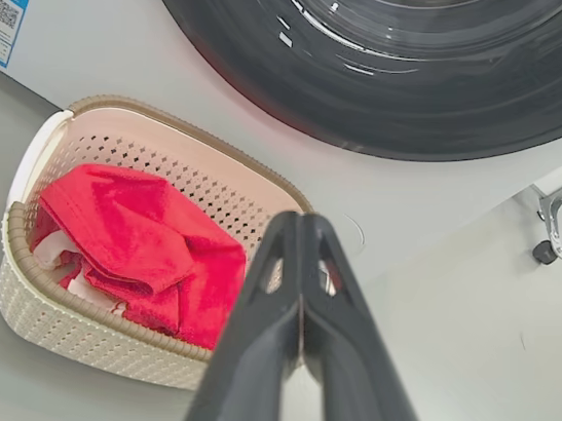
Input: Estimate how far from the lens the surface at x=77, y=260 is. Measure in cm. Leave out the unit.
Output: 43.0
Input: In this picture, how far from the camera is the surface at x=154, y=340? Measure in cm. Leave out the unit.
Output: 39.4
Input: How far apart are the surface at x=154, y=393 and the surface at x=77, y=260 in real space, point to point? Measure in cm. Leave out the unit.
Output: 17.5
